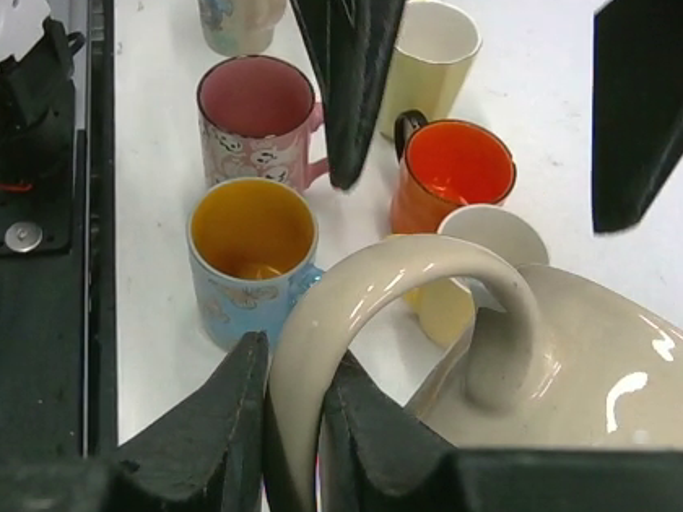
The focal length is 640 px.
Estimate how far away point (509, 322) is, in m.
0.134
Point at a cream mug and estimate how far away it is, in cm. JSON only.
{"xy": [441, 39], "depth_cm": 55.4}
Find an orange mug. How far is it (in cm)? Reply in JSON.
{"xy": [456, 164], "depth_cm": 53.9}
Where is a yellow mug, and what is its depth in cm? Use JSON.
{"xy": [444, 306], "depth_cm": 44.7}
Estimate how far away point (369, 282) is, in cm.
11.4
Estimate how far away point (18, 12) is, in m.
0.414
